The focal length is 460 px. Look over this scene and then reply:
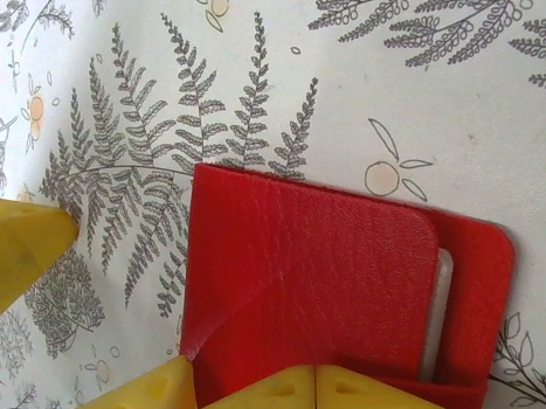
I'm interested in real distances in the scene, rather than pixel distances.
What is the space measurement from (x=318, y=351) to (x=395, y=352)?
0.019 meters

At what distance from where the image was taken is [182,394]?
115mm

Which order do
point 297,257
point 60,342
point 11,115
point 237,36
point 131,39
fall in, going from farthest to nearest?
point 11,115, point 60,342, point 131,39, point 237,36, point 297,257

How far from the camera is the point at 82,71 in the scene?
0.189 metres

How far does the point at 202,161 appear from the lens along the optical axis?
0.141 m

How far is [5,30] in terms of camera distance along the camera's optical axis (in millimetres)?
240

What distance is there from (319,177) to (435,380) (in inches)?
2.07

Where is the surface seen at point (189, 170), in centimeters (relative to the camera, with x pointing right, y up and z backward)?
(-2.6, 1.1, -14.5)

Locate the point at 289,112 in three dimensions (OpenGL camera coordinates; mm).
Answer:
(4, 23, -118)

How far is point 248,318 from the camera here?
0.372 feet

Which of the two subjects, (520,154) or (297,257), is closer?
(520,154)

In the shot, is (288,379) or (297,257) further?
(297,257)

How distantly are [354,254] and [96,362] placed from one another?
140 millimetres

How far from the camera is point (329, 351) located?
9.9 cm

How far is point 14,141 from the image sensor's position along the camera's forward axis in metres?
0.236

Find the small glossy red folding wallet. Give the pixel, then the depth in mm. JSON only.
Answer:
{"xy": [308, 275], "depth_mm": 102}

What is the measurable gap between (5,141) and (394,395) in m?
0.240

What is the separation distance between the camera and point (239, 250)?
0.115 metres
